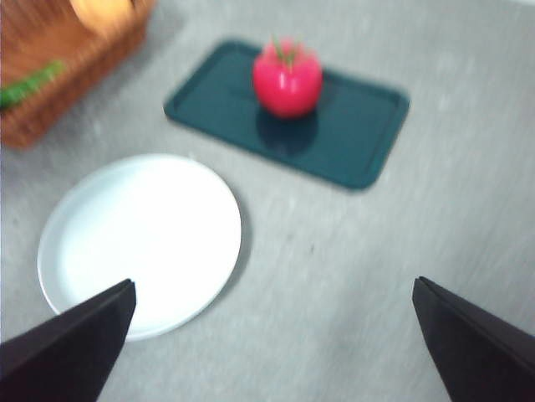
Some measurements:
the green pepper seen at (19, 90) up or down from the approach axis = The gripper should go up.
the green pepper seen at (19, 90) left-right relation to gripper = Left.
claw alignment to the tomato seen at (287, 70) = 1 centimeter right, 6 centimeters up.
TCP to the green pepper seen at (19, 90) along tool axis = 34 centimeters.
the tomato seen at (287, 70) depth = 39 centimeters.
